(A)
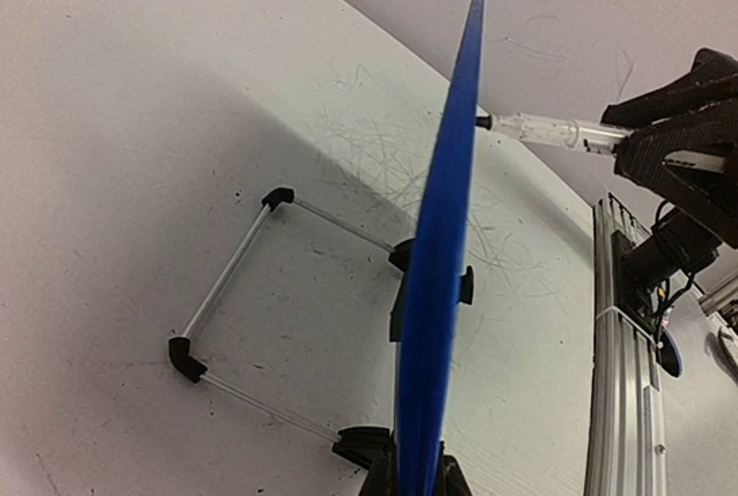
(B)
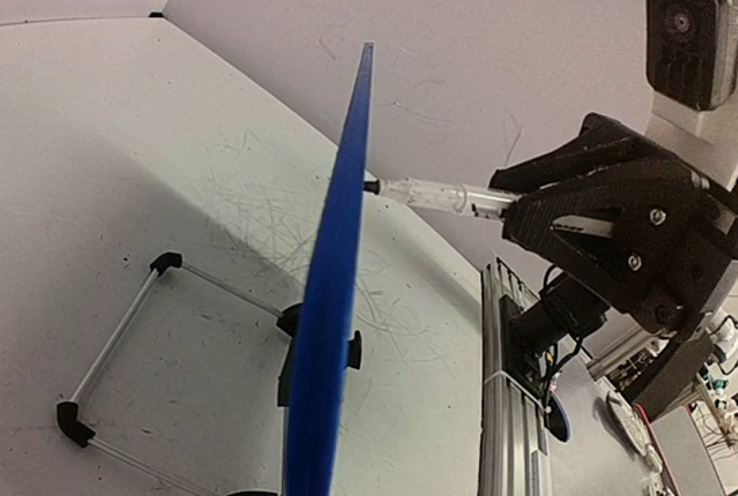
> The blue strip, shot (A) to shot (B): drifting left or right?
left
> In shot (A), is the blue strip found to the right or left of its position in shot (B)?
right
